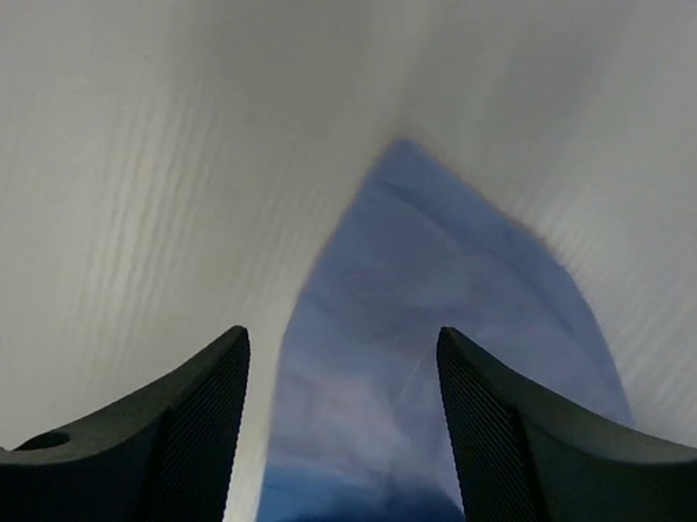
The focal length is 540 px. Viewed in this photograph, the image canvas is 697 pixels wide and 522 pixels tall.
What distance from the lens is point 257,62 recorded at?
165 millimetres

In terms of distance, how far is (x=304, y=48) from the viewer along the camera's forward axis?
0.163 metres

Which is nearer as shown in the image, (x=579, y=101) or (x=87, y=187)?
(x=579, y=101)

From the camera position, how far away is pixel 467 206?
0.174 meters

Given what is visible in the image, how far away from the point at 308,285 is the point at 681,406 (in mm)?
148

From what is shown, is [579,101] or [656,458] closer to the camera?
[656,458]

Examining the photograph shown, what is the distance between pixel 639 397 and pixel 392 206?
0.393 ft

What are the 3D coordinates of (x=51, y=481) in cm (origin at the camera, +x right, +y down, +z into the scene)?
(-2.9, 2.1, 5.1)

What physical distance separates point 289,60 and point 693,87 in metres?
0.122

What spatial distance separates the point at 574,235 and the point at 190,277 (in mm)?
134

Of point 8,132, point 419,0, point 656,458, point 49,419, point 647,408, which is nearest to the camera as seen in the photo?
point 656,458

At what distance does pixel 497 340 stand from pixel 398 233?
46 millimetres

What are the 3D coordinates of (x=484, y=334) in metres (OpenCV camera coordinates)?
(0.042, 0.023, 0.164)

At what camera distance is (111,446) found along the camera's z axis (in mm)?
70

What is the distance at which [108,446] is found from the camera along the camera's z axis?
0.070m

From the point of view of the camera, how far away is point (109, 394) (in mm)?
215

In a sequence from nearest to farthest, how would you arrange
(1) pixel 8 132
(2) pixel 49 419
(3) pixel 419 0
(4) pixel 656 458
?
(4) pixel 656 458 → (3) pixel 419 0 → (1) pixel 8 132 → (2) pixel 49 419

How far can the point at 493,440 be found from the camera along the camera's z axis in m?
0.097

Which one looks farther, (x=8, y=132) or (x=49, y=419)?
(x=49, y=419)

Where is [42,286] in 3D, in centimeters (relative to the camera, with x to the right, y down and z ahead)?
(-11.4, 1.0, 19.9)

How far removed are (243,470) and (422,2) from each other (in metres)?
0.190

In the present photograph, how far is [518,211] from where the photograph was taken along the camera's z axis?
176mm

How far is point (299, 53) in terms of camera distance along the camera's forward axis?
0.536 ft
